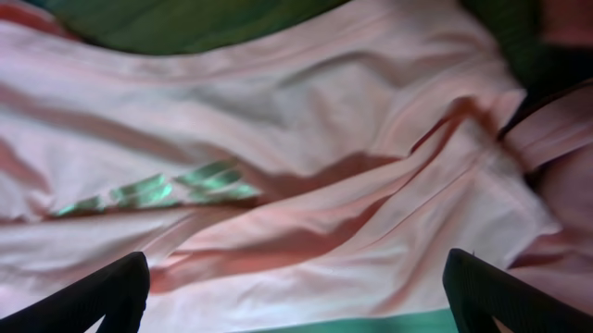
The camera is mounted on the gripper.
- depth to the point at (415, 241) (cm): 20.6
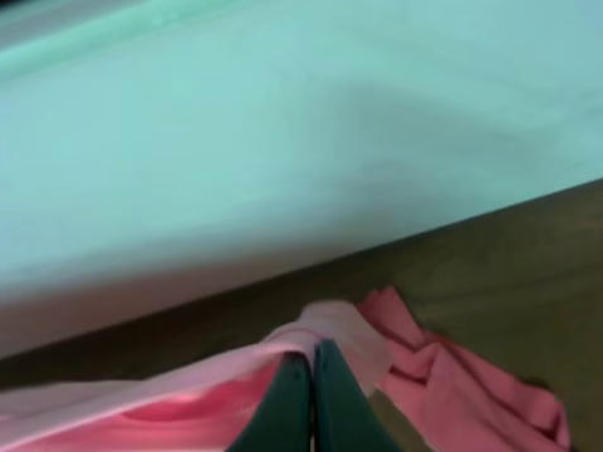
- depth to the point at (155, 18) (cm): 28.3
